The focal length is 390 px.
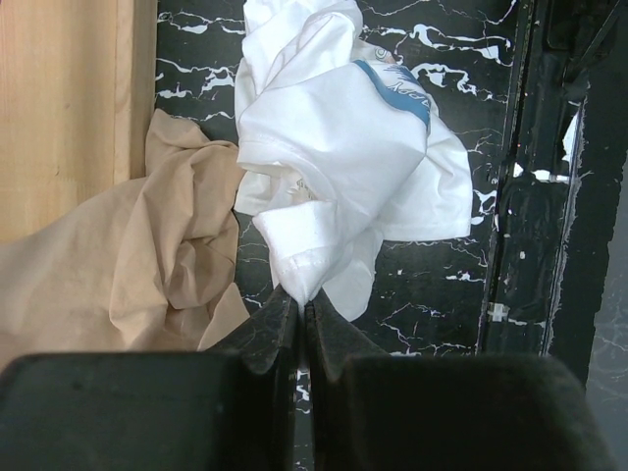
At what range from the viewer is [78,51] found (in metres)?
0.406

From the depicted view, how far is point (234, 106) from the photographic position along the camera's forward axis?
414 millimetres

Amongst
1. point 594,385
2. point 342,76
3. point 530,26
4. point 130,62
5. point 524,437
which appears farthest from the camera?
point 594,385

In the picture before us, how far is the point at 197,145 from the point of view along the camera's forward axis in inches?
15.22

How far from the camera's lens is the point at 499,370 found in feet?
0.108

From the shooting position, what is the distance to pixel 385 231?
0.413m

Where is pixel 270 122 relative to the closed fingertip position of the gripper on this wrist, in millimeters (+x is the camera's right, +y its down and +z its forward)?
(-24, -102, 127)

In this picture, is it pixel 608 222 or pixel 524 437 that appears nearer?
pixel 524 437

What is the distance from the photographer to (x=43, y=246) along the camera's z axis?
33.7 centimetres

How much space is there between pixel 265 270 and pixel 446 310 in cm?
21.0

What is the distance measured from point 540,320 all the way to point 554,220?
11.4 cm

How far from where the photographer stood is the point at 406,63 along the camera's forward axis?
0.406 metres

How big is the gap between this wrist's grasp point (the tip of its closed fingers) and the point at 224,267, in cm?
28.6

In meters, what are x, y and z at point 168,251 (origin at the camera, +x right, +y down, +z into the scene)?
(-0.125, 0.012, 0.346)

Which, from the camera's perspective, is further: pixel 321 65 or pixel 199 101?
pixel 199 101

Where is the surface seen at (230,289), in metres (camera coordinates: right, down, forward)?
(-0.054, 0.036, 0.271)

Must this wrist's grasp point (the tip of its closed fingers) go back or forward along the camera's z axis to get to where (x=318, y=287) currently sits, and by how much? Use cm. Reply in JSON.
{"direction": "back", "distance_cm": 2.9}

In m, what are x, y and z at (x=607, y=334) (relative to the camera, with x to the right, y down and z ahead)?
(0.343, 0.109, 0.433)

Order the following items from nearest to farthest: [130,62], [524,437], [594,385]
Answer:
[524,437] < [130,62] < [594,385]

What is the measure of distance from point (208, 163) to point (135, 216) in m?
0.096

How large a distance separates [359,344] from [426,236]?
348 millimetres

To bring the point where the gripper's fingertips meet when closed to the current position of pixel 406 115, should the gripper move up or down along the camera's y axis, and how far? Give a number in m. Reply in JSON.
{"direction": "up", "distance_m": 0.114}

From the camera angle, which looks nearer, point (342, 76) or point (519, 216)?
point (342, 76)

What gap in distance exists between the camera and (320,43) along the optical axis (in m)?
0.307

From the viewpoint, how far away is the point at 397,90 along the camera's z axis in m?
0.318

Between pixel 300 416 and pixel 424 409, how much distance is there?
46.3 centimetres

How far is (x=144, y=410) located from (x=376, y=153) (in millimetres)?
265
